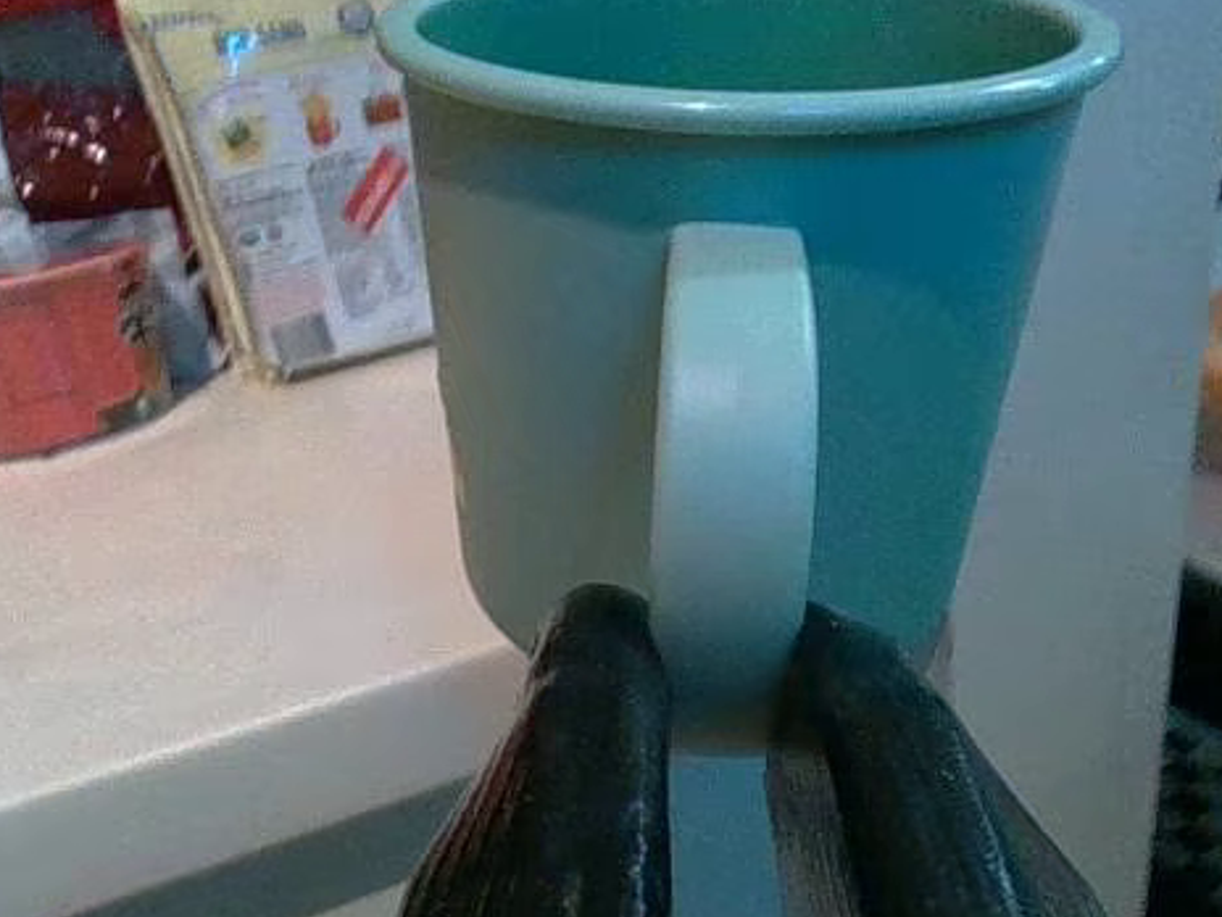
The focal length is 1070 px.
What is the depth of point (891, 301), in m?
0.11
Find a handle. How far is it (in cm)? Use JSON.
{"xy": [738, 335], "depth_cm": 8.8}
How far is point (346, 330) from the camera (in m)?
0.57
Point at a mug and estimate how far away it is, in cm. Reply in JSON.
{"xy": [738, 191], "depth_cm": 9.9}
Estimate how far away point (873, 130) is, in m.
0.10
